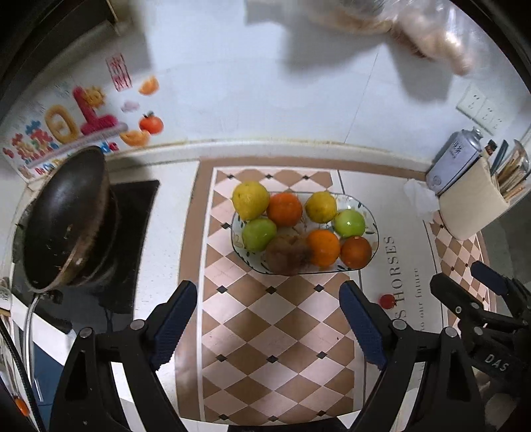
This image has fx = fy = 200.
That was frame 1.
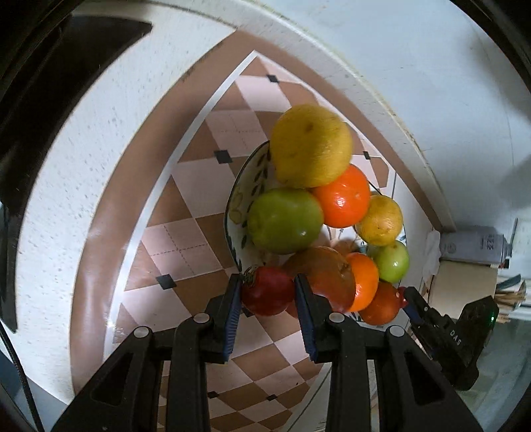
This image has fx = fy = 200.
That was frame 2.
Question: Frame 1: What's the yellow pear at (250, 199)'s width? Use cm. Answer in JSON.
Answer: {"result_cm": 6.0}

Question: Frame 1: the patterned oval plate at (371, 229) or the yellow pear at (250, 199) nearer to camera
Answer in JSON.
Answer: {"result": "yellow pear"}

